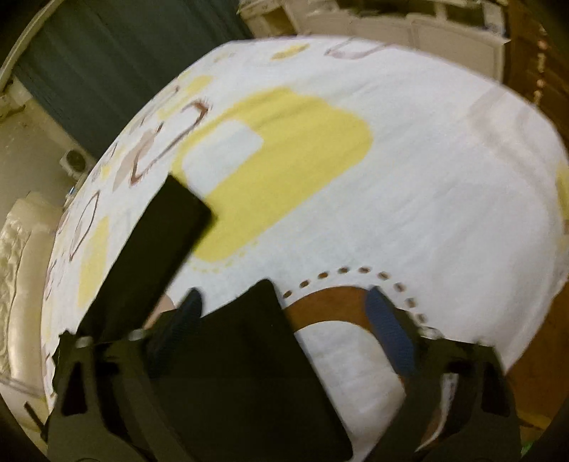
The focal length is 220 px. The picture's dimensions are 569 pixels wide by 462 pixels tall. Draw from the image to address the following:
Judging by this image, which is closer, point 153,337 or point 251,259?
point 153,337

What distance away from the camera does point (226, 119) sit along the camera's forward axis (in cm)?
29.9

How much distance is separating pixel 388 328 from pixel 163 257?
0.213m

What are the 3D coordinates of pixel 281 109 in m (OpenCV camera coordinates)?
(-0.004, -0.149, 0.245)

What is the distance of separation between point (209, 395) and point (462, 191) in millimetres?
215

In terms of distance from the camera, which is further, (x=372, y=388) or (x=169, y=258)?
(x=169, y=258)

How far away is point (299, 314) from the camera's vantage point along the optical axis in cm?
13.1

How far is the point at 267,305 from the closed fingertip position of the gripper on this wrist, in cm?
2.3

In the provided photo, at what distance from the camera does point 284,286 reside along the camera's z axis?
14.5 centimetres

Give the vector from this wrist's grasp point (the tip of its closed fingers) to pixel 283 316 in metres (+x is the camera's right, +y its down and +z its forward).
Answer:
(-0.002, 0.020, 0.004)

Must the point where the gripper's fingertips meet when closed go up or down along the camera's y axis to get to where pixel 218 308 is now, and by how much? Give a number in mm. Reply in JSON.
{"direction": "down", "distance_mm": 24}

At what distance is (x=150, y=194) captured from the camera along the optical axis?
0.998ft

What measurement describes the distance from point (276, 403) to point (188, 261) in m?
0.150

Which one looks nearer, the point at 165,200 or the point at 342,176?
the point at 342,176

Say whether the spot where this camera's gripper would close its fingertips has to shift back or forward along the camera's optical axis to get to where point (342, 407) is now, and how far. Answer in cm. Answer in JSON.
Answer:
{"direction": "back", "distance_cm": 3.8}

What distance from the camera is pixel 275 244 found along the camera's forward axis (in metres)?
0.162

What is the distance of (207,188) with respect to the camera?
0.764ft

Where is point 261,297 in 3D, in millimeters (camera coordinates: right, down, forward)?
(-16, 47, 146)

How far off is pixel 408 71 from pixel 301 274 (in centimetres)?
28.2

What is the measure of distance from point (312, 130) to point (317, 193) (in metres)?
0.081

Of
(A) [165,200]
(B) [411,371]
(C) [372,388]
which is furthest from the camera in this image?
(A) [165,200]

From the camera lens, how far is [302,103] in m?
0.235

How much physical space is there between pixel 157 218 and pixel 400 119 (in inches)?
11.43

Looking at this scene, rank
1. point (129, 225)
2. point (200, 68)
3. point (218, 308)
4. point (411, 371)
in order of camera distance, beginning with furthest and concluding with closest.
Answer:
point (200, 68)
point (129, 225)
point (218, 308)
point (411, 371)

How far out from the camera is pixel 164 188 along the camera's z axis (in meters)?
0.261

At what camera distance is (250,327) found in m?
0.132

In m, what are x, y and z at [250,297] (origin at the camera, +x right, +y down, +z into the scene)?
(-0.024, 0.048, 0.149)
